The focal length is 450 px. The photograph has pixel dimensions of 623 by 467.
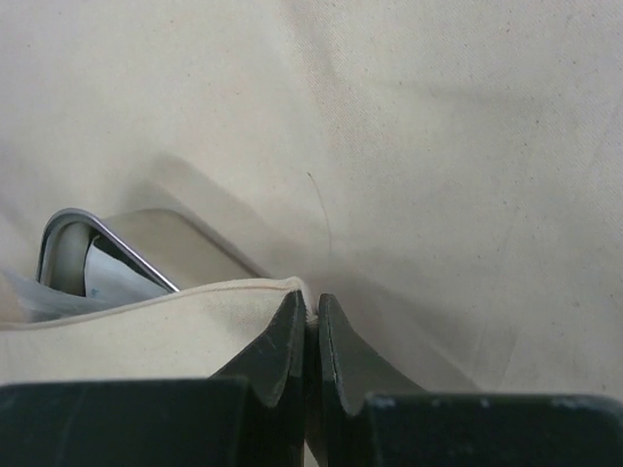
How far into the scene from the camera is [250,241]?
0.633ft

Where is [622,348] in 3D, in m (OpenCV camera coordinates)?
(0.095, 0.035, 0.133)

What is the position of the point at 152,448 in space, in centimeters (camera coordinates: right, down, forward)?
(-1.1, 1.5, 3.1)

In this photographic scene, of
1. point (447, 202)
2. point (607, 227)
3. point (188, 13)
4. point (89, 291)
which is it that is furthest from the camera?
point (89, 291)

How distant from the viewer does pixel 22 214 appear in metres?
0.28

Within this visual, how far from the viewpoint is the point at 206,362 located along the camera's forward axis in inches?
6.43

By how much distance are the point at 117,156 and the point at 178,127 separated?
0.148 feet

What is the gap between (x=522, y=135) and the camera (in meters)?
0.13

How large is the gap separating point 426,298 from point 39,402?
5.59 inches

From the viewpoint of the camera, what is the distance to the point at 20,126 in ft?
0.83

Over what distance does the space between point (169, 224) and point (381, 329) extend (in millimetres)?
102

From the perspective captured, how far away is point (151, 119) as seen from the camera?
0.20 metres

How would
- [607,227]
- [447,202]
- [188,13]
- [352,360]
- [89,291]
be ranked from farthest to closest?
1. [89,291]
2. [188,13]
3. [447,202]
4. [607,227]
5. [352,360]

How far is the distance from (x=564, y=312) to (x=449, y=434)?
0.13 meters

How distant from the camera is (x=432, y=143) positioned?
5.77 inches

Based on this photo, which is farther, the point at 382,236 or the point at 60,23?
the point at 60,23

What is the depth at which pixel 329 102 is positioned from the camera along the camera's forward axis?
16.1 centimetres

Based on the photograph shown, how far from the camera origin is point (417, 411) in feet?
0.10

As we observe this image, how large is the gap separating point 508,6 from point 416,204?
64mm

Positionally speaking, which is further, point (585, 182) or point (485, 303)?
point (485, 303)

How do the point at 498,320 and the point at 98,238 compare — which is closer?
the point at 498,320

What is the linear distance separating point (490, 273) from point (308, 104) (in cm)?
8.7

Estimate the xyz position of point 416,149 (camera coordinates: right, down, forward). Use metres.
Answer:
(0.035, -0.028, 0.150)
